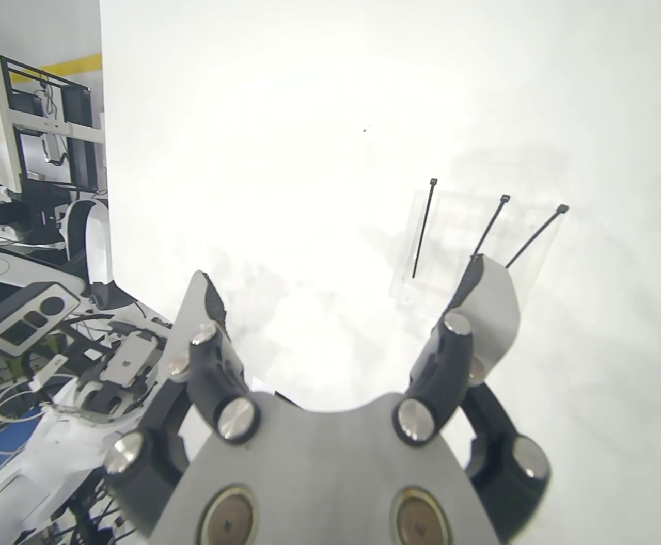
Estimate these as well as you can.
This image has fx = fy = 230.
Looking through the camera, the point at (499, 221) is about 0.20 metres away.
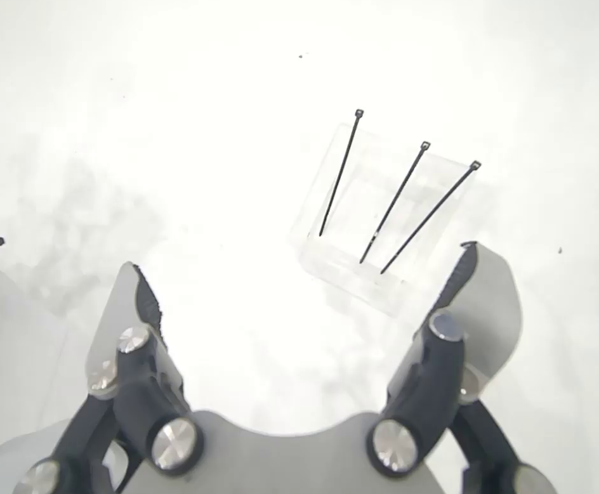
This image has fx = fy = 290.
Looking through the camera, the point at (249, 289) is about 0.27 metres away.
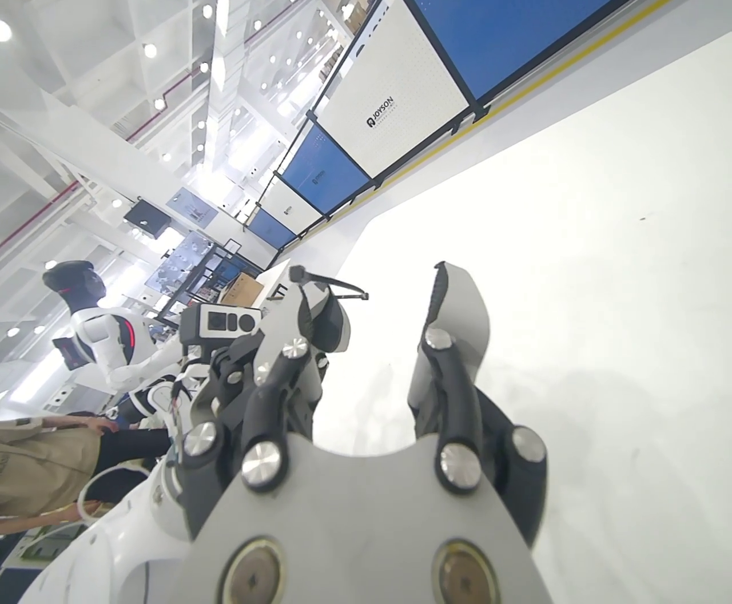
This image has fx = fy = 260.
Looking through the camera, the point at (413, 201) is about 0.58 metres away.
